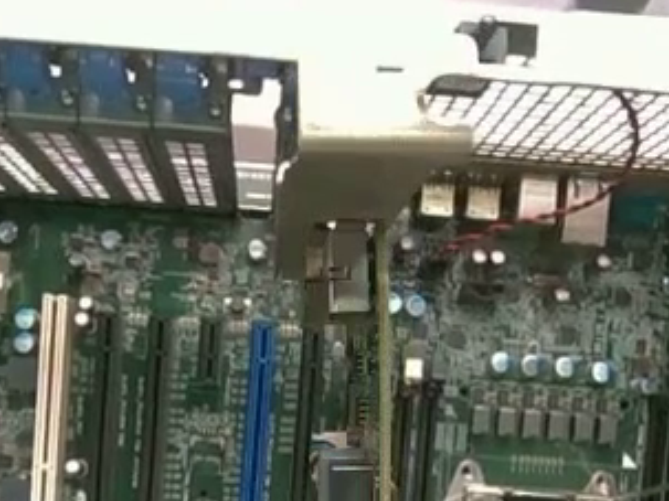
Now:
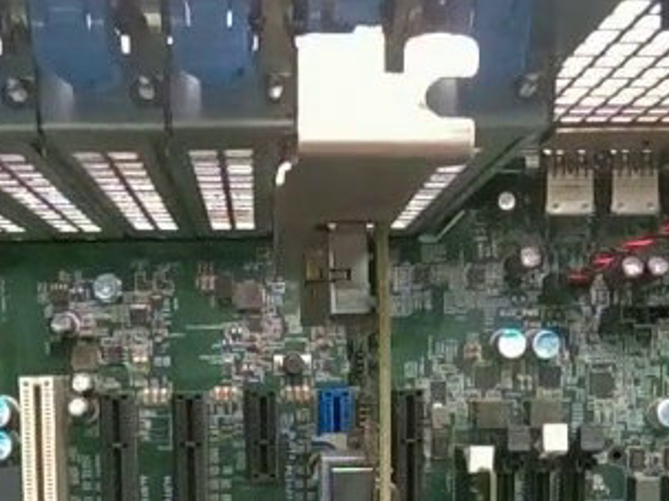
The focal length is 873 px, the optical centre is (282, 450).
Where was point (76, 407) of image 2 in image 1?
[81, 319]
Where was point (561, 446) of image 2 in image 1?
[417, 374]
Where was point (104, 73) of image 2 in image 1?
[118, 92]
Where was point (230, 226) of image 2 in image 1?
[200, 203]
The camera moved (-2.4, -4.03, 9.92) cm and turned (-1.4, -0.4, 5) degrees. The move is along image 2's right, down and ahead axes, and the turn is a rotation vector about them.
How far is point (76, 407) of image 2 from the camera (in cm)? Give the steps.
Same point in image 1: (81, 319)
Lens distortion: small
With the camera's turn undone = (81, 319) rotated by (1.4, 0.4, -5) degrees = (75, 315)
Shift in y = 315 - 407 = -92 px
Pixels from centre = 315 - 450 = -135 px
Depth = (focal length * move down - pixels from centre * move ahead) / shift = (873 * (-4.03) - (-135) * 9.92) / (-92) = (-3518.19 - (-1339.2)) / (-92) = -2178.99 / (-92) = 23.7 cm
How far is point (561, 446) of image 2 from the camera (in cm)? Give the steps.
Same point in image 1: (417, 374)
Lens distortion: small
With the camera's turn undone = (417, 374) rotated by (1.4, 0.4, -5) degrees = (415, 341)
Shift in x = 415 - 561 = -146 px
Pixels from centre = 415 - 282 = 133 px
Depth = (focal length * move right - pixels from centre * move ahead) / shift = (873 * (-2.4) - 133 * 9.92) / (-146) = (-2095.2 - 1319.36) / (-146) = -3414.56 / (-146) = 23.4 cm
